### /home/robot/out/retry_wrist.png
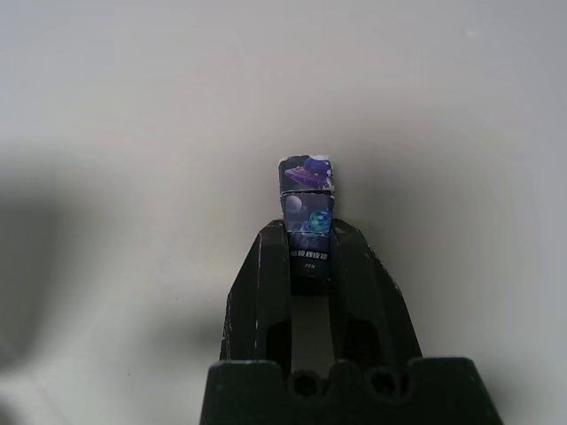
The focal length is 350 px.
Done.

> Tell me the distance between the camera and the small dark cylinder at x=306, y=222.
10.9 centimeters
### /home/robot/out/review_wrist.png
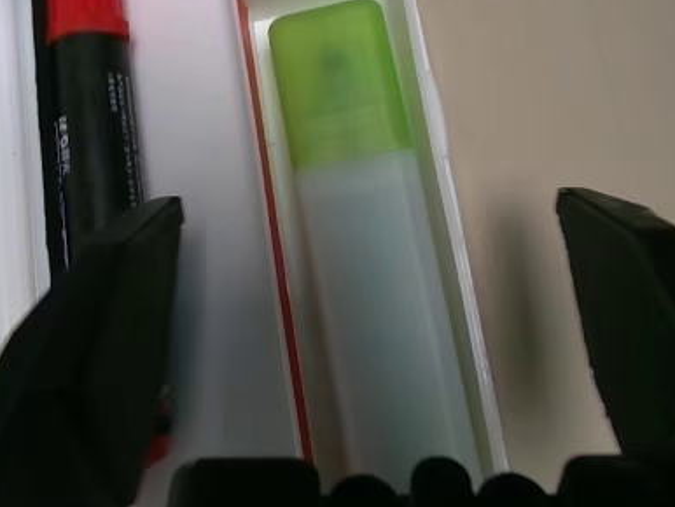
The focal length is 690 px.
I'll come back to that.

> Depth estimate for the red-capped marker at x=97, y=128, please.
14.2 centimeters
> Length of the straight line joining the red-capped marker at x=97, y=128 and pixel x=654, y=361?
11.2 centimeters
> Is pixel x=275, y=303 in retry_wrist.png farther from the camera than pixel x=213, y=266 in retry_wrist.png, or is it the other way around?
pixel x=213, y=266 in retry_wrist.png
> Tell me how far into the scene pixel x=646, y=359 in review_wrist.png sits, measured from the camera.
9.7 centimeters
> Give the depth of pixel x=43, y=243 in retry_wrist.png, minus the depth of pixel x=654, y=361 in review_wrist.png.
2.6 centimeters
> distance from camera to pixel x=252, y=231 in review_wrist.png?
15.6 centimeters
